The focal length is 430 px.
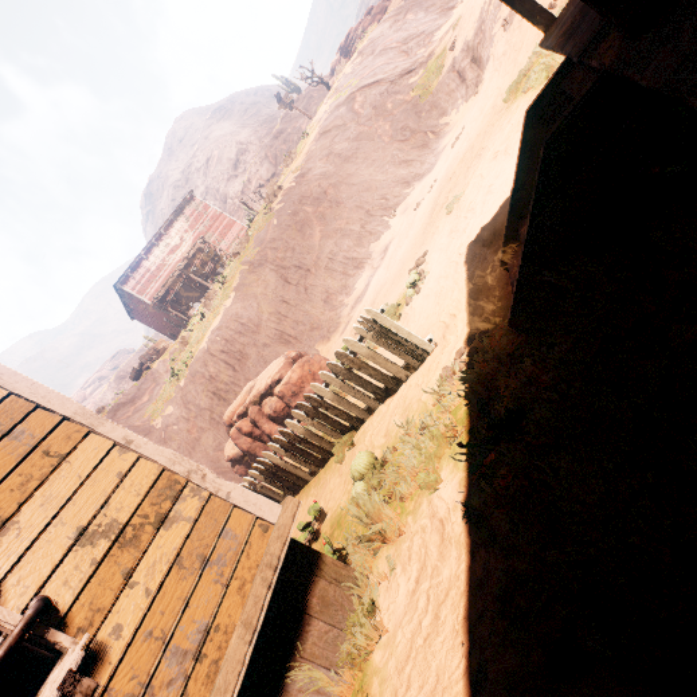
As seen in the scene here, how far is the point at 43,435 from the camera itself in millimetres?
3225

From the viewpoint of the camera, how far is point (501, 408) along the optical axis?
11.0 feet

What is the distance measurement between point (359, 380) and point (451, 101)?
1632cm

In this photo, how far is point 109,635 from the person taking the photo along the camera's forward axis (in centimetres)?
271

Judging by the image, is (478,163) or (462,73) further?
(462,73)

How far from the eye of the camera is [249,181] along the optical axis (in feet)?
173

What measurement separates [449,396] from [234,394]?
1450 cm

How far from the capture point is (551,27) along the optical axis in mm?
4366

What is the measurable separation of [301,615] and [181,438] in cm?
1608

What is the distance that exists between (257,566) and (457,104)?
18898 mm

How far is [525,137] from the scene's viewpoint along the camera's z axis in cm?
382

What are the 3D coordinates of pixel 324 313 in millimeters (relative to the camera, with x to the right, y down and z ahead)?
(-978, -1416, 17219)

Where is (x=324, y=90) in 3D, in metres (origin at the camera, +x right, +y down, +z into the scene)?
(-2.83, -29.96, 49.16)

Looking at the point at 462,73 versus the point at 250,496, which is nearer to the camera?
the point at 250,496

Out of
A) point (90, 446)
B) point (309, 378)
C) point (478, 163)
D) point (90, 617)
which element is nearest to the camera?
point (90, 617)

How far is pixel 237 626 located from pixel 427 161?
57.8 feet

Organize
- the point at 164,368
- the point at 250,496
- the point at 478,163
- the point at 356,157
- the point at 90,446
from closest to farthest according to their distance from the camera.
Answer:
the point at 90,446 < the point at 250,496 < the point at 478,163 < the point at 356,157 < the point at 164,368

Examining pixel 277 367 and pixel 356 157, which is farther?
pixel 356 157

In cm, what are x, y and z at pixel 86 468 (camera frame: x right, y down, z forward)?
(-196, 89, 323)

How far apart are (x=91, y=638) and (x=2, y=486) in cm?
117

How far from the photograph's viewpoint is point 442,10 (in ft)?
73.6

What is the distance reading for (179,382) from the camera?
64.4 feet

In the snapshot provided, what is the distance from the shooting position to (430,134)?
59.6 ft
